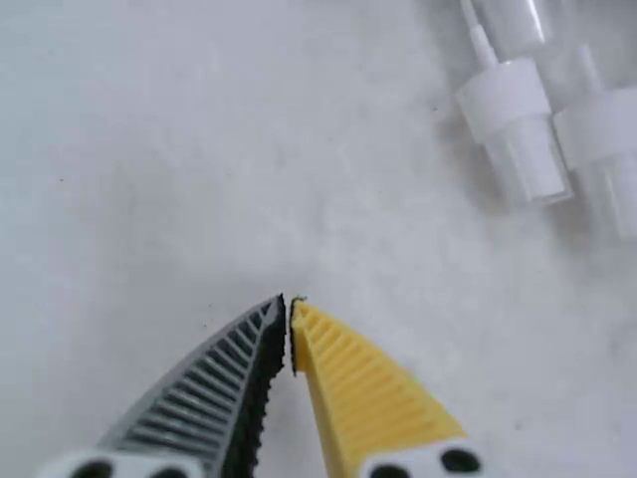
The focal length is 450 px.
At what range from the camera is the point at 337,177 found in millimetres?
156

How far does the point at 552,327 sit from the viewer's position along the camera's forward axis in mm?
133

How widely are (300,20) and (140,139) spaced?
7.9 cm

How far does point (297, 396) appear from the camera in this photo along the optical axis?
15.4cm

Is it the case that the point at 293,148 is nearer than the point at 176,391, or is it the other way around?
the point at 176,391

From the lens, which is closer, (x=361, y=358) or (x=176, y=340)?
(x=361, y=358)

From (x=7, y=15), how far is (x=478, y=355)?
257 millimetres

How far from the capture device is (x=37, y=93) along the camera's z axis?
0.202 m

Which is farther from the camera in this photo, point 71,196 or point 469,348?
point 71,196

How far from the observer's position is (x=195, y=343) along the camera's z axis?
168 millimetres

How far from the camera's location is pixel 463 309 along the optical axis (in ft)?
0.460

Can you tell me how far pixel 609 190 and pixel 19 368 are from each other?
23.1cm

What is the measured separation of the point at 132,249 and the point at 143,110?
2.24 inches

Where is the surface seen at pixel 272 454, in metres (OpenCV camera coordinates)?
(-0.017, 0.074, 0.155)

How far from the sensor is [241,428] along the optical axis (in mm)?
88

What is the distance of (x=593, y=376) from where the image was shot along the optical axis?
0.128 meters

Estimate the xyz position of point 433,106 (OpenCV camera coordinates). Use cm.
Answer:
(3.7, -4.4, 14.9)

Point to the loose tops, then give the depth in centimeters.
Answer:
(513, 129), 14.0 centimeters
